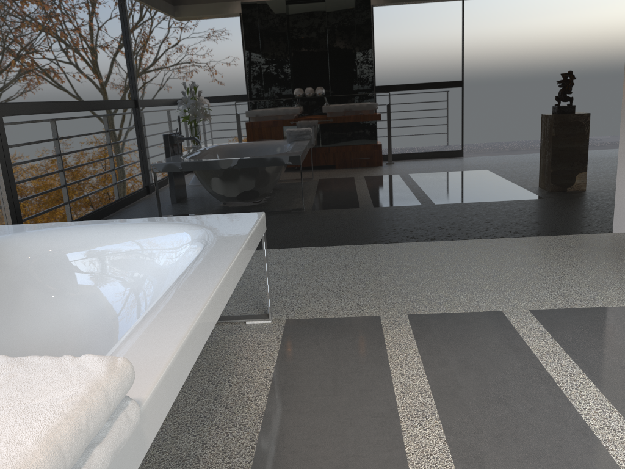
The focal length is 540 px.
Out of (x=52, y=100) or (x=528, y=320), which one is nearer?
(x=528, y=320)

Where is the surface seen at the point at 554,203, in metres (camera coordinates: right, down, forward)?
(1.58, -0.17, 3.52)

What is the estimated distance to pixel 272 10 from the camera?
3322mm

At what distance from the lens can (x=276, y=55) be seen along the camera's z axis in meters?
3.39

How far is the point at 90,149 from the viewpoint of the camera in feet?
11.8

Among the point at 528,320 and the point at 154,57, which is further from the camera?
the point at 154,57

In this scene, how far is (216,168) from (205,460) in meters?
2.31

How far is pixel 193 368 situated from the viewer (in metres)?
2.09

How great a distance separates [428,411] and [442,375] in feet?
0.77

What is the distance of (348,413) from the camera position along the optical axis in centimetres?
173

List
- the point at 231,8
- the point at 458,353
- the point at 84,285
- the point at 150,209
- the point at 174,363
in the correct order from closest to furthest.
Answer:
the point at 174,363
the point at 458,353
the point at 84,285
the point at 231,8
the point at 150,209

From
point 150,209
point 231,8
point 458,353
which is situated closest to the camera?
point 458,353

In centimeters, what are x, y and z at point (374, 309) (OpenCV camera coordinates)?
(29, 38, 255)

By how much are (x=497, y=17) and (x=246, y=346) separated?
2.47 metres

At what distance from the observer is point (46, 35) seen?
11.2 feet

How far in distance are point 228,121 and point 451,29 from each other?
4.92 feet

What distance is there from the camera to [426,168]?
3511mm

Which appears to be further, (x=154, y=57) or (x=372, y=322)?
(x=154, y=57)

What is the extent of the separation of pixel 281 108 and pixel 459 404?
89.7 inches

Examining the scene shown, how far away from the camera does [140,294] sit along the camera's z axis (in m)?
2.26

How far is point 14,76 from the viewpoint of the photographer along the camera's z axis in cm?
349

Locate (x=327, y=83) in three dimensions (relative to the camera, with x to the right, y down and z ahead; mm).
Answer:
(94, -918, 3412)

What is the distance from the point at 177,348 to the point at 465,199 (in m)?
2.78
